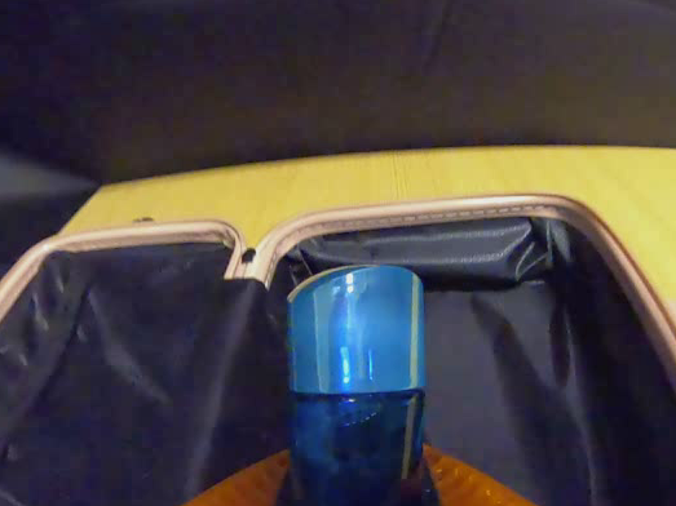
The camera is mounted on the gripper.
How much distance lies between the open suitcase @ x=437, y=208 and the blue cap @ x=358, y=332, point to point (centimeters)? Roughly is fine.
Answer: 17
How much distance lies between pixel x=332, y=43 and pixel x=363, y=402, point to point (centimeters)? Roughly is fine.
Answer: 33
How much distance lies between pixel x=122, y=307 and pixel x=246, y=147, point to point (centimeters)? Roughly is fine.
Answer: 25
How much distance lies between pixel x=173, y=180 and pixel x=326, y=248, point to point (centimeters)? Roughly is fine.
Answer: 32
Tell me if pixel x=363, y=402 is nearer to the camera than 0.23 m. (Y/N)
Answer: Y
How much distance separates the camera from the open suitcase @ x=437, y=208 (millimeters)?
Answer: 261
